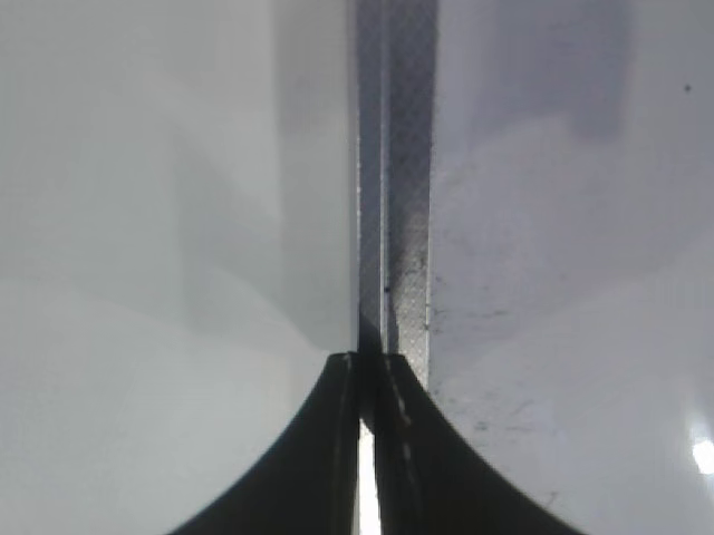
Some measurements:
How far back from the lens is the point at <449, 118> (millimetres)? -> 131mm.
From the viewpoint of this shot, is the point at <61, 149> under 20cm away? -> Yes.
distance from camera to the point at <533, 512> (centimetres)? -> It's 6.5cm away.
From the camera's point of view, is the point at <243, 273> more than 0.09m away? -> Yes.
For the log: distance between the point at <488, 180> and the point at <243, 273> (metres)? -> About 0.070m.
